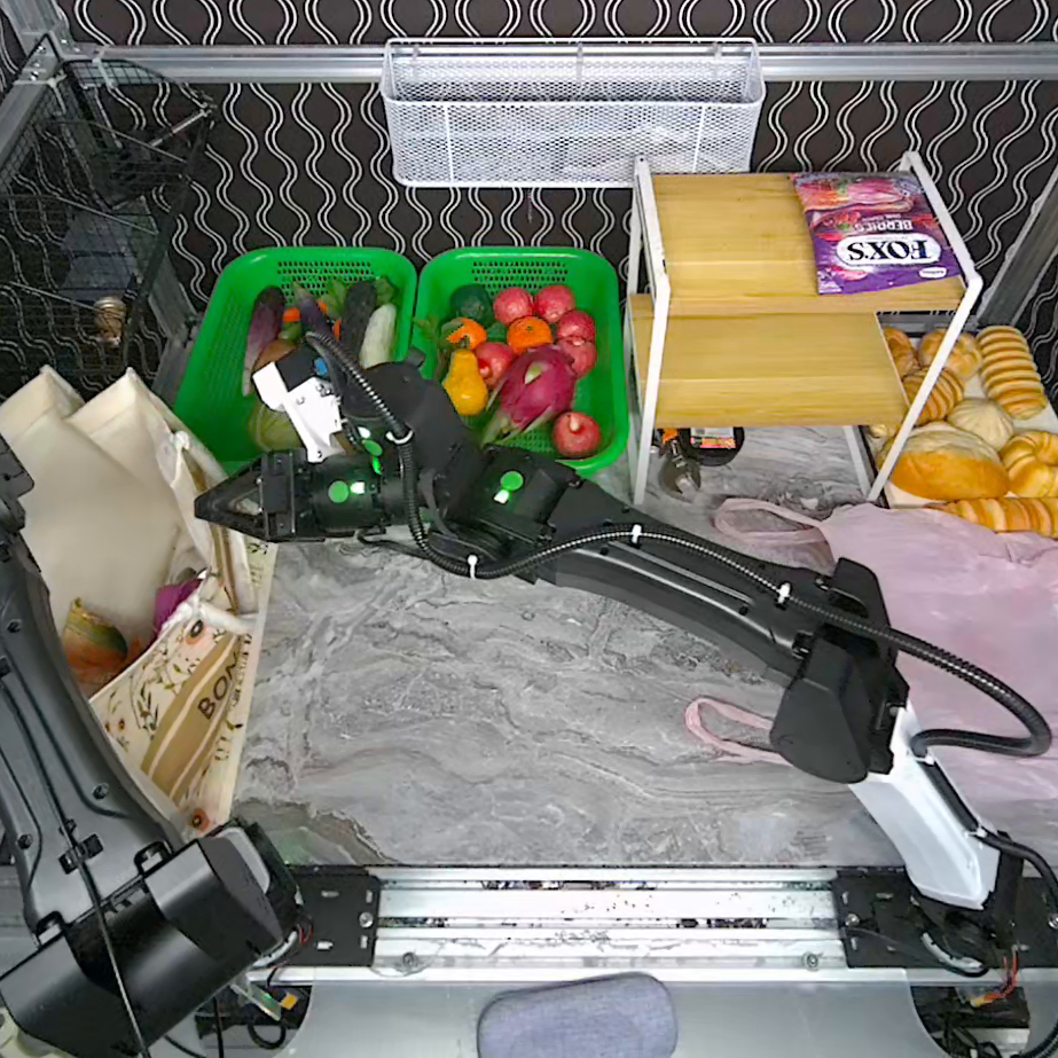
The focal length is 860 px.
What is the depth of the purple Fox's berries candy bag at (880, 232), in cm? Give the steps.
Opposite edges: (812, 232), (948, 232)
Real size ~ 12.5 cm
Size in the image = 948 - 812 = 136 px
Depth = focal length * real size / size in the image = 860 * 12.5 / 136 = 79.0 cm
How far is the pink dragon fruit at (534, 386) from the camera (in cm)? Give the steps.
Opposite edges: (502, 418), (567, 353)
Real size ~ 11.4 cm
Size in the image = sqrt((567 - 502)**2 + (418 - 353)**2) = 92 px
Depth = focal length * real size / size in the image = 860 * 11.4 / 92 = 106.6 cm
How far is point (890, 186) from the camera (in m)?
0.83
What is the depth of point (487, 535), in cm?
56.5
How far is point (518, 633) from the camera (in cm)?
93.6
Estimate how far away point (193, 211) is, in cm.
113.5
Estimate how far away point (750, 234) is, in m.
0.84
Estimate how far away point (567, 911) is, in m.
0.77
